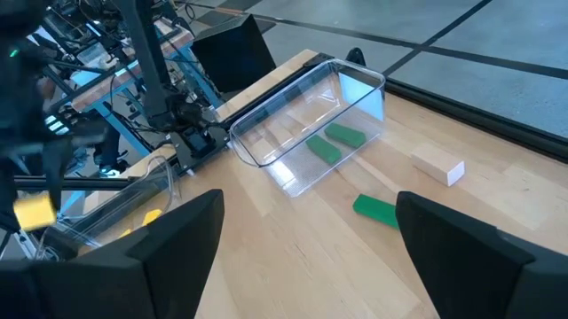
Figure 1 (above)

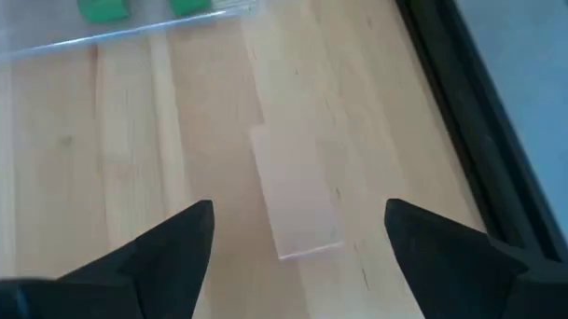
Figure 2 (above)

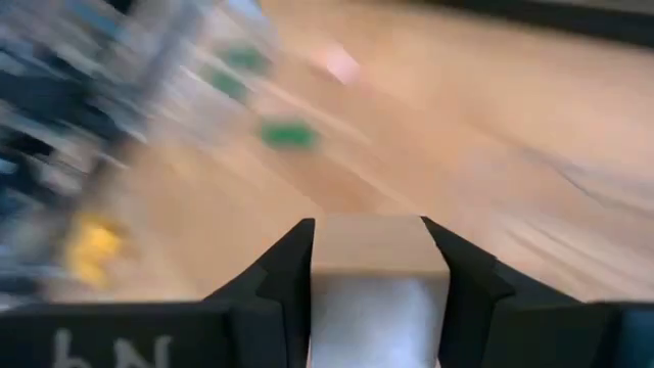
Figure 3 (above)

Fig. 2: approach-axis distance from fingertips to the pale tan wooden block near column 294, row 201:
1.5 inches.
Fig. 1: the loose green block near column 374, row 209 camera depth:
15.2 inches.
